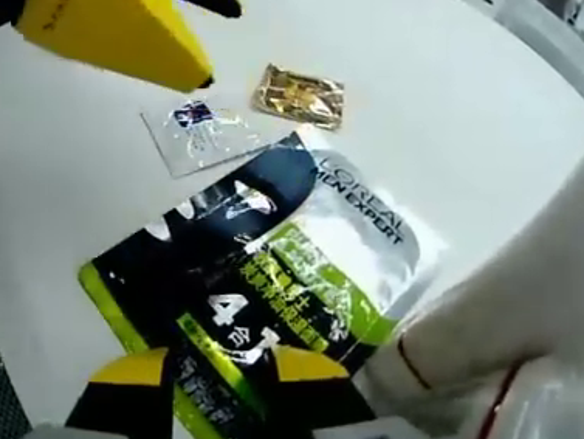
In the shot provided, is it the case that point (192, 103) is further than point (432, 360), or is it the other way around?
point (192, 103)

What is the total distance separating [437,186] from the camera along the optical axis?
204 millimetres

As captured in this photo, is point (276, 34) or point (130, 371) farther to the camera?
point (276, 34)

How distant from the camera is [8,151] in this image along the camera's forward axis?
5.85 inches

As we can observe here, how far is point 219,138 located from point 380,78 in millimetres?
170

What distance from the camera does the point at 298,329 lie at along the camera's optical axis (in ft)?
0.435

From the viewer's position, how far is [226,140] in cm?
18.7

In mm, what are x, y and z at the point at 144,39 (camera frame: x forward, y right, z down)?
(55, -29, -38)

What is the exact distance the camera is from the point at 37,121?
0.547 ft

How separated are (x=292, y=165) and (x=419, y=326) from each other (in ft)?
0.370

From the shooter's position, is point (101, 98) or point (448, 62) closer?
point (101, 98)

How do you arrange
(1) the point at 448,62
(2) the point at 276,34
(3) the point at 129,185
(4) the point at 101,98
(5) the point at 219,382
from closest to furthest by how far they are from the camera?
(5) the point at 219,382
(3) the point at 129,185
(4) the point at 101,98
(2) the point at 276,34
(1) the point at 448,62

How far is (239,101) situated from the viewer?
0.690ft

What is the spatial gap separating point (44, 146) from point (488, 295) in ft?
0.762

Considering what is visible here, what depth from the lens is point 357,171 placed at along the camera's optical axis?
194 mm

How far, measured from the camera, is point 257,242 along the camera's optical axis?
0.151 meters

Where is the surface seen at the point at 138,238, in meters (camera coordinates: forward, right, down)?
(0.139, -0.071, 0.009)

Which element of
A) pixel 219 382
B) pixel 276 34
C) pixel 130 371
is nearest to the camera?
pixel 130 371

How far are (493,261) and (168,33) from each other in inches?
3.80

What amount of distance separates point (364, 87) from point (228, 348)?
0.224 m

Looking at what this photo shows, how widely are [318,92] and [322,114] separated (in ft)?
0.088

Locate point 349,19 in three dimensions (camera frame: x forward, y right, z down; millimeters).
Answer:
(346, 84, -241)

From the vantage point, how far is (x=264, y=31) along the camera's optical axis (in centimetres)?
28.0
